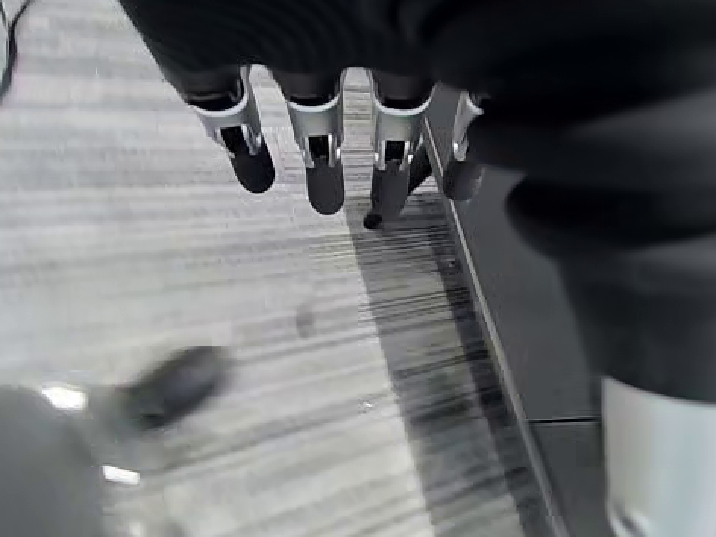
> How far is the surface at (102, 208) from me, looking through this camera?
Options: 91.5 cm | 60.7 cm | 207.9 cm | 137.9 cm
60.7 cm
> Which is the more distant of the surface at (436, 20) and the surface at (490, 463)?
Options: the surface at (436, 20) | the surface at (490, 463)
the surface at (490, 463)
> Estimate, in the real 3D scene, the distance from the surface at (28, 249) to the surface at (244, 307).
Options: 25.5 cm | 13.3 cm | 7.0 cm
25.5 cm
> I need to know if the surface at (474, 440) is closer than 200 cm to the camera.
Options: No | Yes
Yes
> Does the surface at (244, 307) fall at a range of less than 90 cm from the camera?
Options: No | Yes
Yes
> How far would I have to move to get from the surface at (474, 440) to the surface at (223, 237) in a straight line?
Options: 289.6 cm | 159.5 cm | 87.9 cm | 48.4 cm
48.4 cm
> Compute the depth of the surface at (28, 249) in camera coordinates.
Options: 36.1 cm | 56.4 cm
56.4 cm
